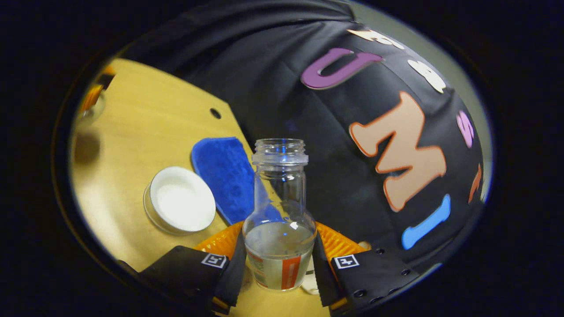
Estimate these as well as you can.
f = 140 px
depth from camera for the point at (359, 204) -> 44.9 centimetres.
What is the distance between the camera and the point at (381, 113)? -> 41.1 centimetres.
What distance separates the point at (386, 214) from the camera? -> 40.4 centimetres.
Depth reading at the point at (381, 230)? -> 40.6 centimetres.
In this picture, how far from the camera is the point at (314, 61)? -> 45.1 centimetres.
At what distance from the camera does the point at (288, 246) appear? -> 8.5 centimetres.
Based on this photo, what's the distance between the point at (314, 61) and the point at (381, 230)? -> 85.5 centimetres.
